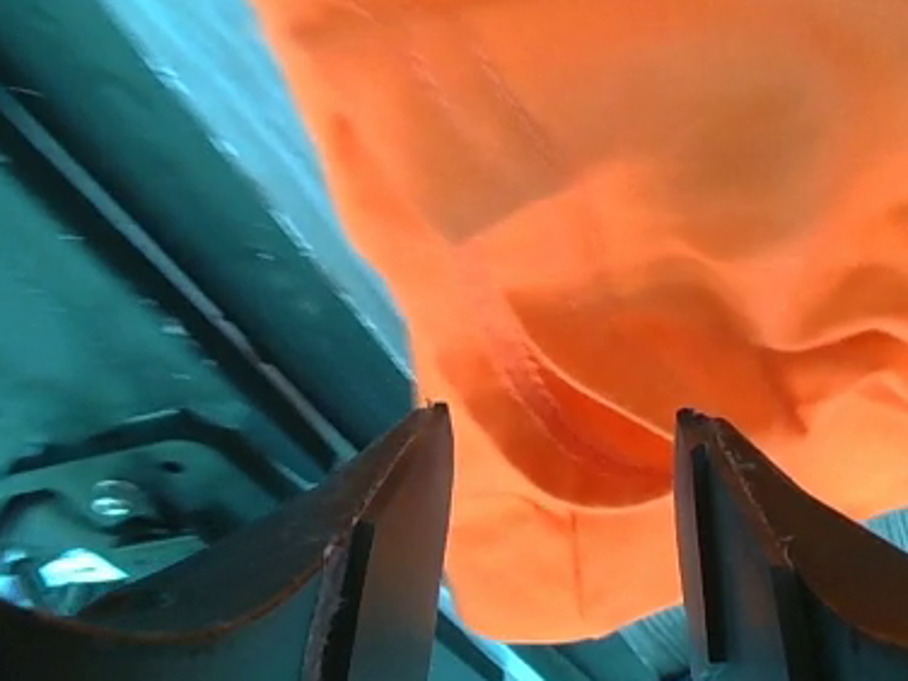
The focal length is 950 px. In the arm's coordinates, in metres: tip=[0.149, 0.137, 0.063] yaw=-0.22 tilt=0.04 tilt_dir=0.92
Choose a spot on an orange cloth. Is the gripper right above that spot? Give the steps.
Orange cloth: pixel (856, 97)
Going straight down, the gripper lands at: (565, 267)
Offset right in the image ≈ 0.043 m
Offset up in the image ≈ 0.042 m
Image right, in the arm's axes = (cos(yaw), sin(yaw)) = (cos(-0.22), sin(-0.22)) = (0.976, -0.218)
Image up, in the arm's axes = (-sin(yaw), cos(yaw)) = (0.218, 0.976)
Move = offset right × image right + offset up × image up = 0.043 × (0.976, -0.218) + 0.042 × (0.218, 0.976) = (0.051, 0.032) m
New position = tip + move = (0.149, 0.137) + (0.051, 0.032) = (0.200, 0.169) m
Distance to move = √(0.051² + 0.032²) = 0.060 m
Lined up (within 0.02 m)? 0.060 ≥ 0.02, so no
